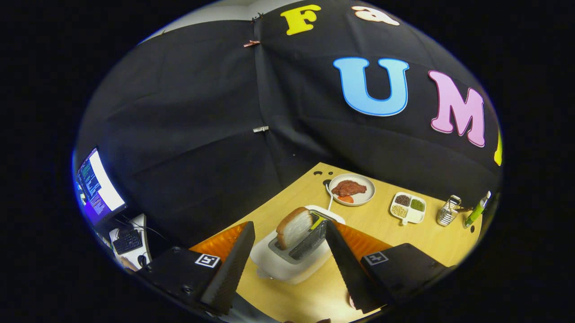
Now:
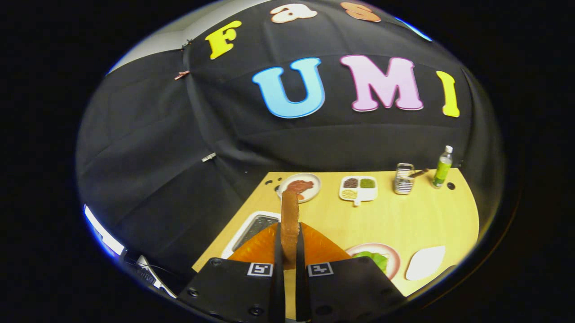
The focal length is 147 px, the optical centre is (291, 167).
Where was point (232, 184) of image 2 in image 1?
[275, 163]
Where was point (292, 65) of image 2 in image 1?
[380, 61]
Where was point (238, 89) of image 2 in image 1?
[314, 69]
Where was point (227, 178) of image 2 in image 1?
[273, 157]
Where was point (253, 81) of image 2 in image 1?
[334, 65]
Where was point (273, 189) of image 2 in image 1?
[322, 181]
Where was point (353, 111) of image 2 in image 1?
[429, 128]
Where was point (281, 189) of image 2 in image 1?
[331, 185]
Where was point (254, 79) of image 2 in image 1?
[335, 63]
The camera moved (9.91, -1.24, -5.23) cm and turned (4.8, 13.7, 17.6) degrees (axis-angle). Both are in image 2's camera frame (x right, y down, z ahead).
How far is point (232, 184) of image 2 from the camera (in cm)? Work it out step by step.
Same point in image 1: (275, 163)
Lens distortion: small
Without the rotation = (275, 163) rotated by (-4.8, -13.7, -17.6) degrees = (240, 186)
Parallax in x = 240 - 232 = 8 px, too small to triangulate
Depth by eye ≈ 102.5 cm
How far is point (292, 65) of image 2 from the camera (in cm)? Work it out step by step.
Same point in image 1: (380, 61)
Lens distortion: too large to triangulate
Depth by eye ≈ 49.6 cm
